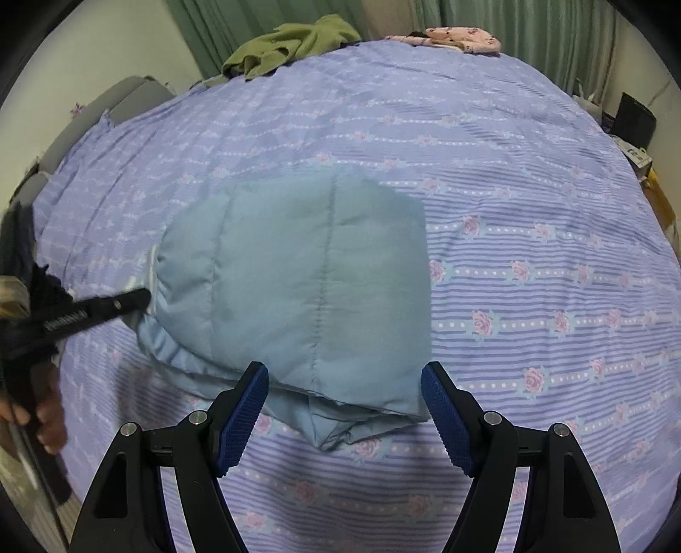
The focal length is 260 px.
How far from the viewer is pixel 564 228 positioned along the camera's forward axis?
0.206m

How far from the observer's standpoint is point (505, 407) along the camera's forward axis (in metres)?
0.158

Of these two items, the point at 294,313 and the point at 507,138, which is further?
the point at 507,138

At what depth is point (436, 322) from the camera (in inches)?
7.86

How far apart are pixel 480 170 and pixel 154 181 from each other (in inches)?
22.84

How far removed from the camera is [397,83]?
1.295 feet

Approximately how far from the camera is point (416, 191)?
0.833 ft

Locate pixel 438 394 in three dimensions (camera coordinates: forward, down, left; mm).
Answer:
(93, 40, -37)

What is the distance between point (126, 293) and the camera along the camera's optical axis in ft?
0.481

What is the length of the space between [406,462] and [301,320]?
12.8cm

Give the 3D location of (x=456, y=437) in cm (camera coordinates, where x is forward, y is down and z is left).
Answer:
(7.2, 4.9, -3.7)

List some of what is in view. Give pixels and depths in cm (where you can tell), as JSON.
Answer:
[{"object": "green garment", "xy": [294, 43]}, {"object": "pink flowered garment", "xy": [460, 38]}, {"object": "purple flowered bedspread", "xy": [510, 179], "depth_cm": 24.3}, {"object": "grey headboard", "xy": [127, 98]}]

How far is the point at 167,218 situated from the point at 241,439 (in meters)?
0.377

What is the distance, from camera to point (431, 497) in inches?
5.47

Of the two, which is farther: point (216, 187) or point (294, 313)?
point (216, 187)

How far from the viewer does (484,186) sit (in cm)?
24.4

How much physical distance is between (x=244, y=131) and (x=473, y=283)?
1.452 feet

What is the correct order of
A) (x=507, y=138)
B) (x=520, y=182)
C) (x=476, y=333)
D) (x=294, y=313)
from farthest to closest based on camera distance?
(x=507, y=138) > (x=520, y=182) > (x=476, y=333) > (x=294, y=313)
